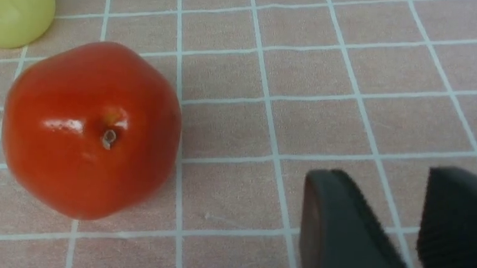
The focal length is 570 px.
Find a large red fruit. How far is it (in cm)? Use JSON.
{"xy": [92, 107], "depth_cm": 22.0}
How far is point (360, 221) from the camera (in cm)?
9.1
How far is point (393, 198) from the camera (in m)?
0.27
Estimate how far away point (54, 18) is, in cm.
37.8
